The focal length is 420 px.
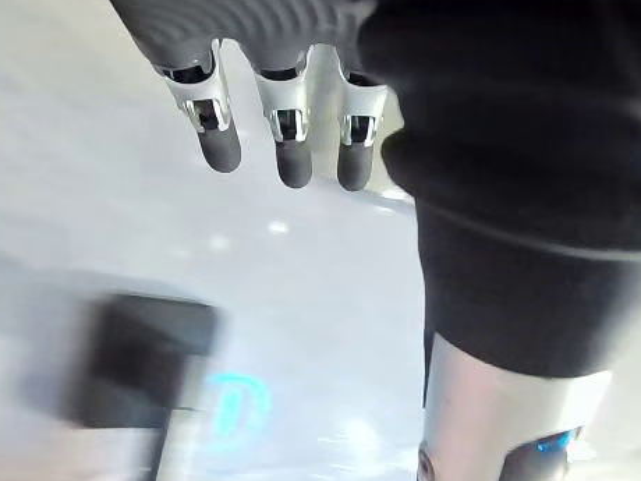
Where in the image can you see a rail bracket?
(141,361)

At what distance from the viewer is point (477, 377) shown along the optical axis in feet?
0.255

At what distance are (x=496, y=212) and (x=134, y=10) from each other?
0.209 ft

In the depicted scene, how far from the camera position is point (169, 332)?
0.167 meters

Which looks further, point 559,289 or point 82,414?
point 82,414

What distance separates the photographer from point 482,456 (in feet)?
0.278

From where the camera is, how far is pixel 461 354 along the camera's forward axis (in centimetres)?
7.9

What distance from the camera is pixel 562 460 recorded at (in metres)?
0.081

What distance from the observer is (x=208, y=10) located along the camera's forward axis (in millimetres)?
67

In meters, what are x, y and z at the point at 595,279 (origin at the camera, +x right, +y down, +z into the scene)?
(0.040, 0.006, 0.057)

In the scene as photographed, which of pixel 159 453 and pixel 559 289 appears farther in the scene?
pixel 159 453

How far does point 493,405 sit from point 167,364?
0.417 ft

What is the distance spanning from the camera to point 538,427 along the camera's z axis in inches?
2.91

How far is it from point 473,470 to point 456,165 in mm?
69

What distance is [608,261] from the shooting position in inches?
2.20

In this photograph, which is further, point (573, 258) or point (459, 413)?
point (459, 413)

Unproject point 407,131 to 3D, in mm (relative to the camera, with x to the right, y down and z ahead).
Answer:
(14, -17, 66)
